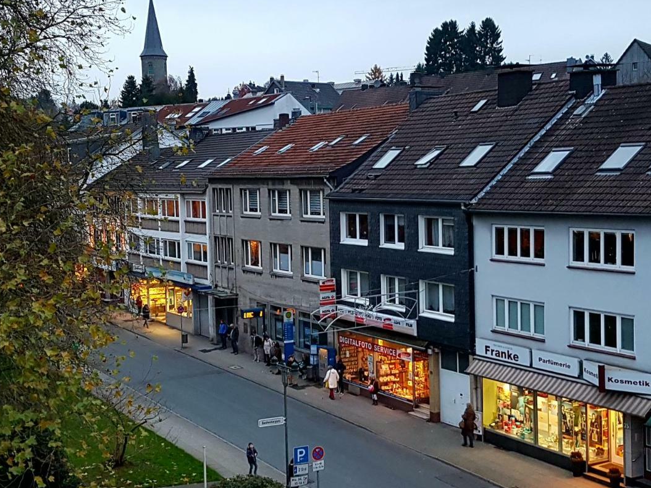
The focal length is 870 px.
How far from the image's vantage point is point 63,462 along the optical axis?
16342mm

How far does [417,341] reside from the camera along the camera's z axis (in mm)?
29787

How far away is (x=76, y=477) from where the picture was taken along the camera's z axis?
16177 millimetres

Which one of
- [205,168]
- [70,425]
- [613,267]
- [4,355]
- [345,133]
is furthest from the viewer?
[205,168]

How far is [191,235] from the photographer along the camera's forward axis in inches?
1824

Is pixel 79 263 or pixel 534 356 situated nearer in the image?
pixel 79 263

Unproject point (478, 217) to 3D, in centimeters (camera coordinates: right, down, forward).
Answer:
(473, -81, 2716)

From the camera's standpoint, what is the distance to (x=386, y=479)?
2445 cm

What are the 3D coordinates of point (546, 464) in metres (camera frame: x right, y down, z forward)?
(6.36, 6.34, 25.33)

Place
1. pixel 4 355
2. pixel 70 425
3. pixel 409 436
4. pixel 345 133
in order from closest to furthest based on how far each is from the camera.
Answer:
pixel 4 355, pixel 70 425, pixel 409 436, pixel 345 133

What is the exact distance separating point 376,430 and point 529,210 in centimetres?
928

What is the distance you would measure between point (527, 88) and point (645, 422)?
13.6 metres

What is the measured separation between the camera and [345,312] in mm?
32959

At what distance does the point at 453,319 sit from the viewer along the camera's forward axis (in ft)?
92.7

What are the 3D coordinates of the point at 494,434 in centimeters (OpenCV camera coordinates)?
(524, 591, 2731)

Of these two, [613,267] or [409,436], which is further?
[409,436]

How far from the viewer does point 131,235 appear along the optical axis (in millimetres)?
15168

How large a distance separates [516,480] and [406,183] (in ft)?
36.3

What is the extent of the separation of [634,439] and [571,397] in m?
1.85

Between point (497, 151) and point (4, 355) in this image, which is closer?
point (4, 355)

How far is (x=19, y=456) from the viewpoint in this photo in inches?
414

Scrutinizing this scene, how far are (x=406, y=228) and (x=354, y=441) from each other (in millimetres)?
7342

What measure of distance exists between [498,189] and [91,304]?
1668 cm
